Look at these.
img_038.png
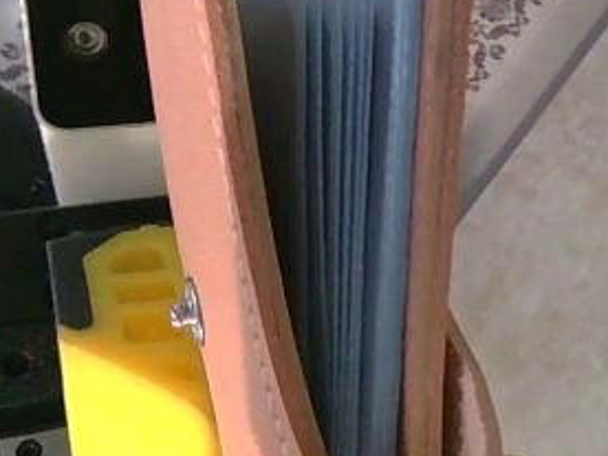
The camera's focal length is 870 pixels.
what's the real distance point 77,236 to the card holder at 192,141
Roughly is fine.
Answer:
8 centimetres.
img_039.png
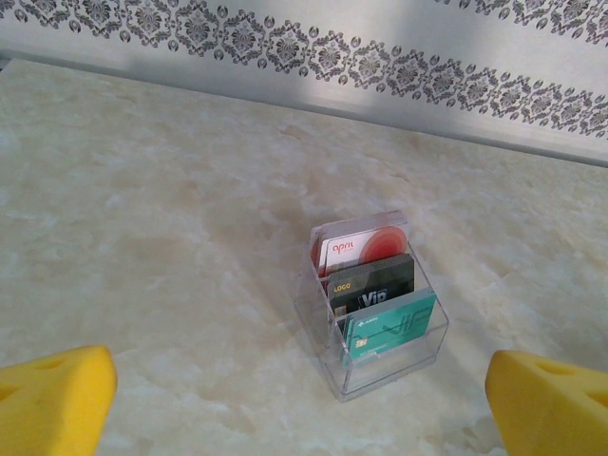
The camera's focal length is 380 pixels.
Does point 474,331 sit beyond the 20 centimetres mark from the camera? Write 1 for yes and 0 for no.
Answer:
1
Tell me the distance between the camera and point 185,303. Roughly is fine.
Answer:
32 centimetres.
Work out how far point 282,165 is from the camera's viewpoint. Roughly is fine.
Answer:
46 centimetres.
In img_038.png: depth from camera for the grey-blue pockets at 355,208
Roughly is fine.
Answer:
10 centimetres.
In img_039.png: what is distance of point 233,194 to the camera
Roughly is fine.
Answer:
41 centimetres.
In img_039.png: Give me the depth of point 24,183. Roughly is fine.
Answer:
36 centimetres.
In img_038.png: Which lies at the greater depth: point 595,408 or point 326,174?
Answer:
Point 595,408.
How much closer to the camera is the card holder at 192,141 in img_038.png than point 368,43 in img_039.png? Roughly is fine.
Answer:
40 centimetres.
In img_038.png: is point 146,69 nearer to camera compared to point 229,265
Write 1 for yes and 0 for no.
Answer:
0
